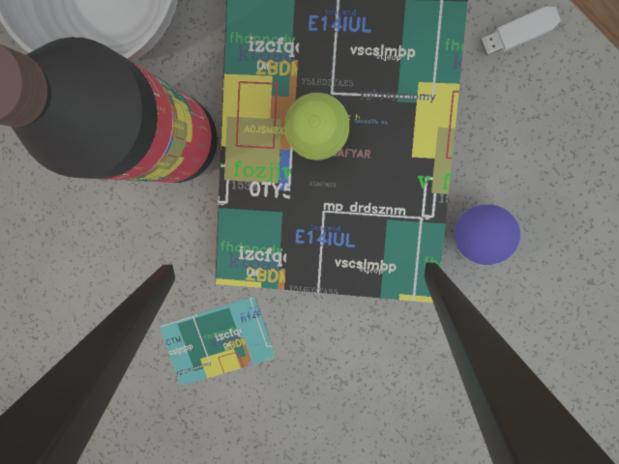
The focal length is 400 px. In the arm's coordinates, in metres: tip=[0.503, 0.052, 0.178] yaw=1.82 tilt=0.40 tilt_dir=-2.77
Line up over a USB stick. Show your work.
USB stick: pixel (521, 30)
Going straight down, the gripper lands at: (322, 230)
Error right in the image ≈ 0.140 m
Error up in the image ≈ 0.138 m
Image right, in the arm's axes = (cos(yaw), sin(yaw)) = (cos(1.82), sin(1.82)) = (-0.247, 0.969)
Image up, in the arm's axes = (-sin(yaw), cos(yaw)) = (-0.969, -0.247)
Move = error right × image right + error up × image up = 0.140 × (-0.247, 0.969) + 0.138 × (-0.969, -0.247) = (-0.168, 0.102) m
Goal = tip + move = (0.503, 0.052) + (-0.168, 0.102) = (0.335, 0.154) m
Length of the move = √((-0.168)² + 0.102²) = 0.197 m
Lined up before moving (within 0.02 m)? 0.197 ≥ 0.02, so no
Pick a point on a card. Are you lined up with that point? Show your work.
Card: pixel (218, 341)
Going straight down, the gripper lands at: (322, 230)
Error right in the image ≈ -0.089 m
Error up in the image ≈ -0.094 m
Image right, in the arm's axes = (cos(yaw), sin(yaw)) = (cos(1.82), sin(1.82)) = (-0.247, 0.969)
Image up, in the arm's axes = (-sin(yaw), cos(yaw)) = (-0.969, -0.247)
Move = error right × image right + error up × image up = -0.089 × (-0.247, 0.969) + (-0.094) × (-0.969, -0.247) = (0.113, -0.063) m
Goal = tip + move = (0.503, 0.052) + (0.113, -0.063) = (0.616, -0.011) m
Length of the move = √(0.113² + (-0.063)²) = 0.129 m
Lined up (within 0.02 m)? 0.129 ≥ 0.02, so no
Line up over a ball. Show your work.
Ball: pixel (316, 126)
Going straight down, the gripper lands at: (322, 230)
Error right in the image ≈ 0.000 m
Error up in the image ≈ 0.067 m
Image right, in the arm's axes = (cos(yaw), sin(yaw)) = (cos(1.82), sin(1.82)) = (-0.247, 0.969)
Image up, in the arm's axes = (-sin(yaw), cos(yaw)) = (-0.969, -0.247)
Move = error right × image right + error up × image up = 0.000 × (-0.247, 0.969) + 0.067 × (-0.969, -0.247) = (-0.065, -0.017) m
Goal = tip + move = (0.503, 0.052) + (-0.065, -0.017) = (0.438, 0.035) m
Length of the move = √((-0.065)² + (-0.017)²) = 0.067 m
Lined up before moving (within 0.02 m)? 0.067 ≥ 0.02, so no
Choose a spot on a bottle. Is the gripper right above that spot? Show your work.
Bottle: pixel (103, 115)
Going straight down, the gripper lands at: (322, 230)
Error right in the image ≈ -0.094 m
Error up in the image ≈ 0.064 m
Image right, in the arm's axes = (cos(yaw), sin(yaw)) = (cos(1.82), sin(1.82)) = (-0.247, 0.969)
Image up, in the arm's axes = (-sin(yaw), cos(yaw)) = (-0.969, -0.247)
Move = error right × image right + error up × image up = -0.094 × (-0.247, 0.969) + 0.064 × (-0.969, -0.247) = (-0.039, -0.107) m
Goal = tip + move = (0.503, 0.052) + (-0.039, -0.107) = (0.464, -0.055) m
Length of the move = √((-0.039)² + (-0.107)²) = 0.114 m
Lined up (within 0.02 m)? 0.114 ≥ 0.02, so no
